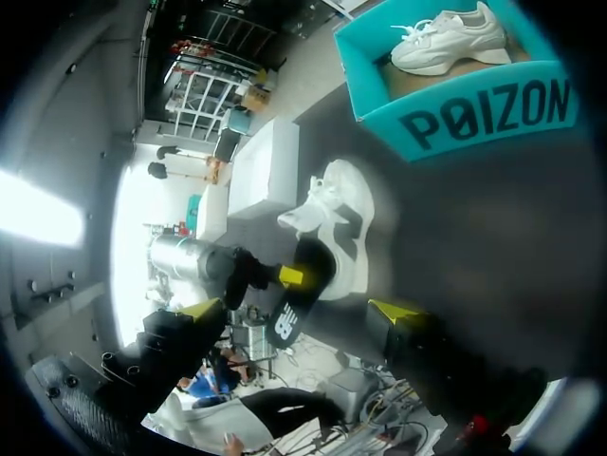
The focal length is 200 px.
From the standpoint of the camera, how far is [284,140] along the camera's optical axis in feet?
1.903

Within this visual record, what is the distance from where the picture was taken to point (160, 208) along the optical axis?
3.762 meters

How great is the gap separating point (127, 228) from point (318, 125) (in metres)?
4.699

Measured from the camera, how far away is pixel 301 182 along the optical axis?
1.932 feet

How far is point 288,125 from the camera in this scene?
596 millimetres

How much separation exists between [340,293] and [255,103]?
3413mm

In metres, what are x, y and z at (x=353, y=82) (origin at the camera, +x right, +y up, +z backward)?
(0.089, 0.236, -0.245)

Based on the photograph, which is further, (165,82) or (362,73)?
(165,82)

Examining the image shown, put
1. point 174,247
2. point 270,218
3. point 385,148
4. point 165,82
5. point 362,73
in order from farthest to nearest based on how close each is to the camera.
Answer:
1. point 165,82
2. point 270,218
3. point 174,247
4. point 385,148
5. point 362,73

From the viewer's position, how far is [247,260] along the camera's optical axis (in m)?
0.346

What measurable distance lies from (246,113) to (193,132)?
1.647m

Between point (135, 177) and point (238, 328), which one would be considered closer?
point (238, 328)

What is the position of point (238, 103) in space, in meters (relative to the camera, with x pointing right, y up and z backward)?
(-1.256, 2.738, -3.548)

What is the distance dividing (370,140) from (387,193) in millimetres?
133

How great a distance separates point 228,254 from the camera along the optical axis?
34.5 centimetres

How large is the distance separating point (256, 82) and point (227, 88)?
25.67 inches

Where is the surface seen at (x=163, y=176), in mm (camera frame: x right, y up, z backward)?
(-3061, 1250, -3746)

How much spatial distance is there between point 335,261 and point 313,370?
1665 millimetres

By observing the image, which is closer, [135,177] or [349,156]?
[349,156]

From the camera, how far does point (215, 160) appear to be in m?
4.391

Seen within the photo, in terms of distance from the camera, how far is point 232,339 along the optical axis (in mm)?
1852

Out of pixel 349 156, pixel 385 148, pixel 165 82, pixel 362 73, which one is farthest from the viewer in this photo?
pixel 165 82

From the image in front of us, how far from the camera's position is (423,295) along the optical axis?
0.276 m
